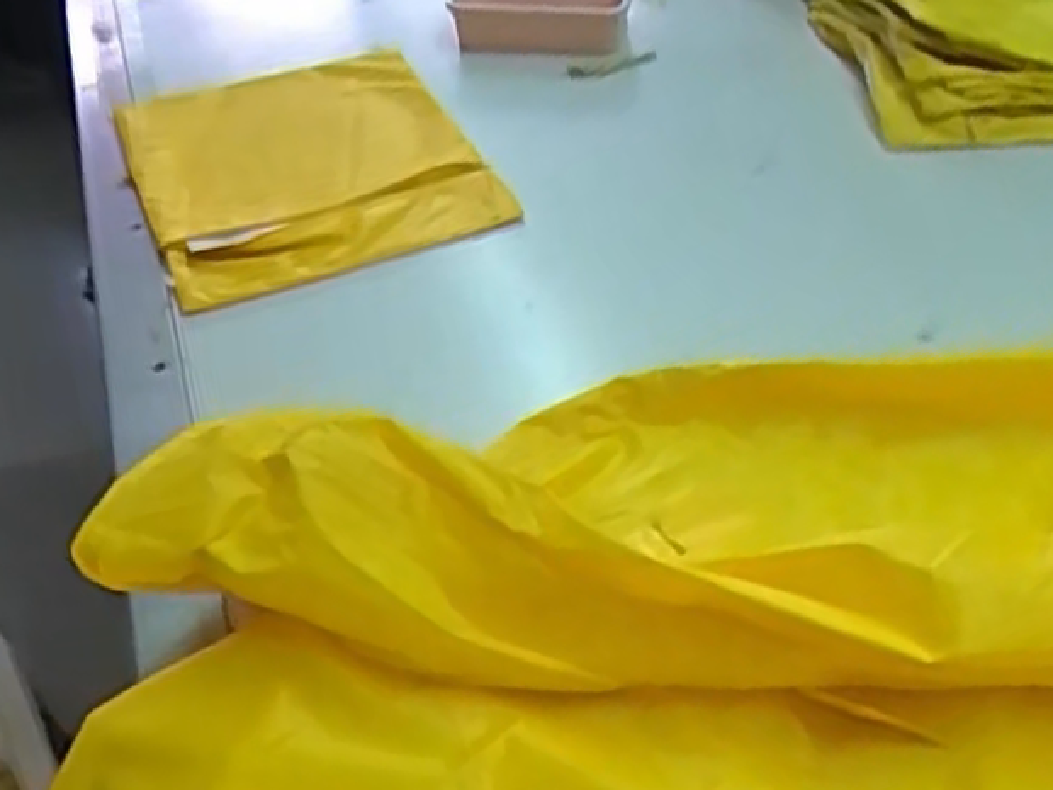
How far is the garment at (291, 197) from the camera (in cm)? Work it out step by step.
Opposite edges: (142, 216), (461, 128)
Physical size: about 27.6 cm
Size in the image = sqrt((461 - 142)^2 + (216 - 128)^2) = 331 px
Focal length: about 1160 px
Distance from the camera = focal length * physical size / size in the image = 1160 * 27.6 / 331 = 96.7 cm
